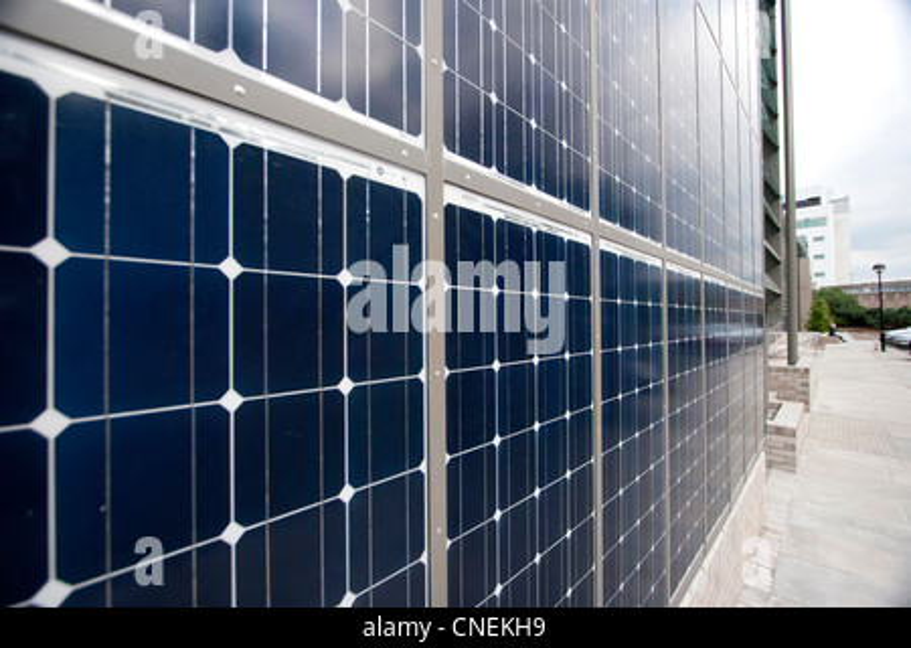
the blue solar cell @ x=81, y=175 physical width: 12.5 centimetres
